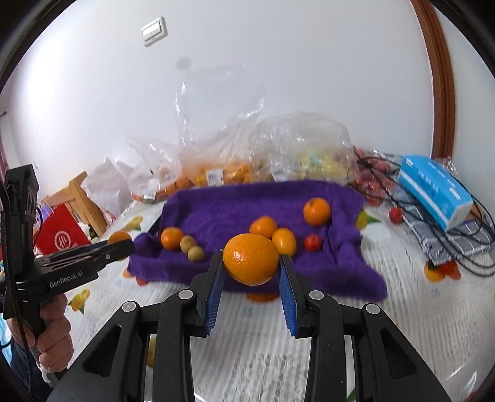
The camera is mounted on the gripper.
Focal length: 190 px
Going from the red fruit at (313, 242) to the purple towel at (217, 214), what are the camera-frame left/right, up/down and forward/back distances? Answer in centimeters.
left 15.0, then up 3.6, then forward 12.9

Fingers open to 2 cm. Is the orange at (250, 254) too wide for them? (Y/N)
Y

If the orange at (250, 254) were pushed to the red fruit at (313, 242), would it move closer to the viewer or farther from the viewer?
farther

